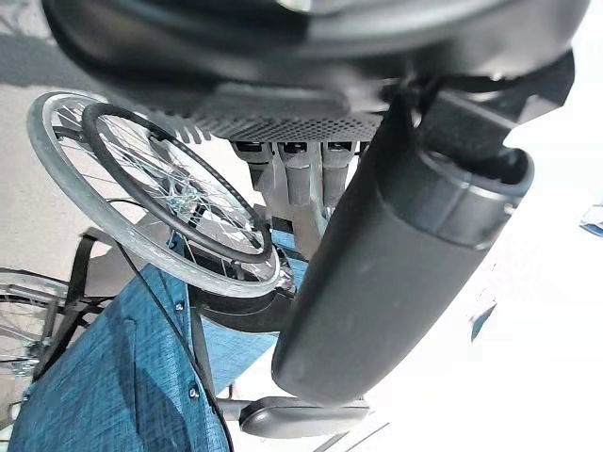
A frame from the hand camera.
Quick sanity check: the point at (360,361) more than 3.3cm out from the camera?
yes
how far is the point at (238,53) from the point at (248,35) in real life
0.4cm
Find the depth of the point at (276,97).
6.0cm
